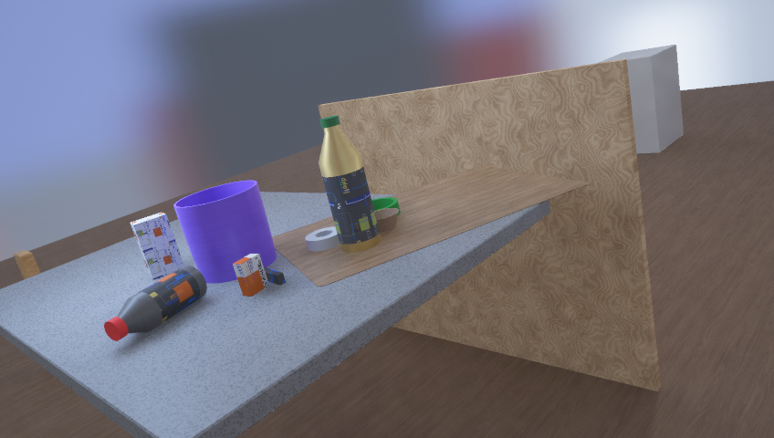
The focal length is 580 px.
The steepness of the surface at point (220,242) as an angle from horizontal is 88 degrees.
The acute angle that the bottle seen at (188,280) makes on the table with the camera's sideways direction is 63 degrees.
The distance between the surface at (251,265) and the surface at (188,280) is 9.7 cm.
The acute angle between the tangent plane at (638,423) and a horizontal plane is 0 degrees.
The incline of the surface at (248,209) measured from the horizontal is 89 degrees.
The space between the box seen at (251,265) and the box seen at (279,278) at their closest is 0.8 cm.
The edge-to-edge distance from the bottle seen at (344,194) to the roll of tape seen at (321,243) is 1.2 cm.
